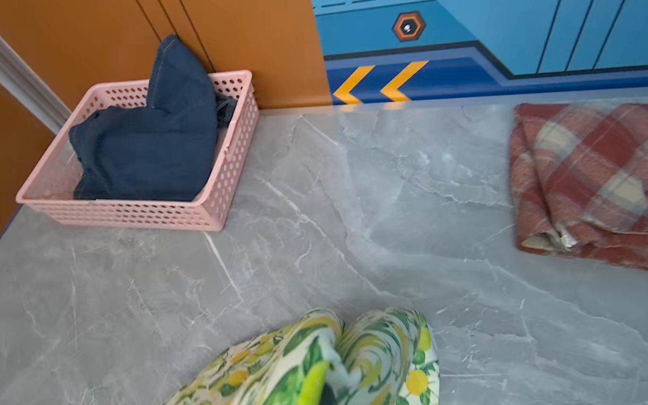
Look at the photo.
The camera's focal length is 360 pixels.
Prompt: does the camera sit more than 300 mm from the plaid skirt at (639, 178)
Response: Yes

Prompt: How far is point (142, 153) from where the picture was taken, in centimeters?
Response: Roughly 57.6 cm

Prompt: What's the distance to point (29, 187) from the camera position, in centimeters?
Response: Roughly 54.8 cm

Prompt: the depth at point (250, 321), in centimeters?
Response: Roughly 44.6 cm

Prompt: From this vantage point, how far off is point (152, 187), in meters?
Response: Roughly 0.562 m

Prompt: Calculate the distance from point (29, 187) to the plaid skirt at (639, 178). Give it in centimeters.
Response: Roughly 83.3 cm

